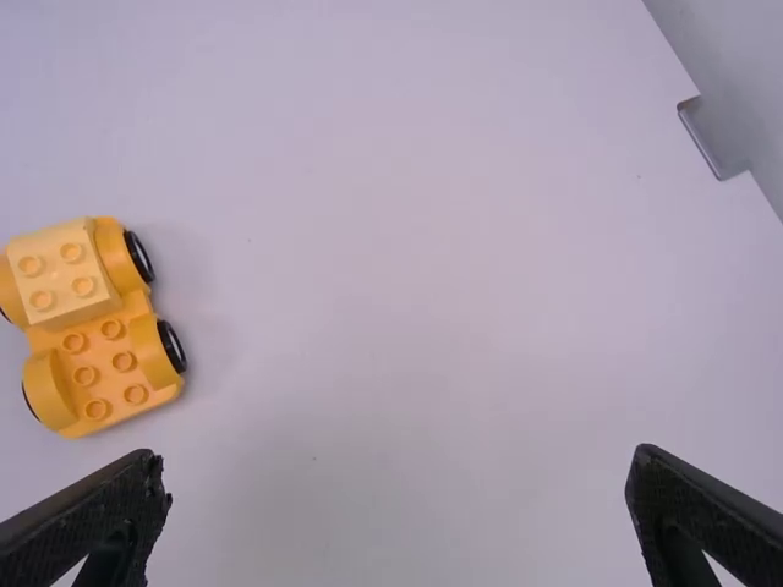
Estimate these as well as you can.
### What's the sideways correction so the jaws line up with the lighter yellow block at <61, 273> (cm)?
left 14.0 cm

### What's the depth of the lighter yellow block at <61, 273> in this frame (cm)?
19.9 cm

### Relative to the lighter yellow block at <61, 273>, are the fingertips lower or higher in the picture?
lower

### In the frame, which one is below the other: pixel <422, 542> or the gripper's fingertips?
pixel <422, 542>

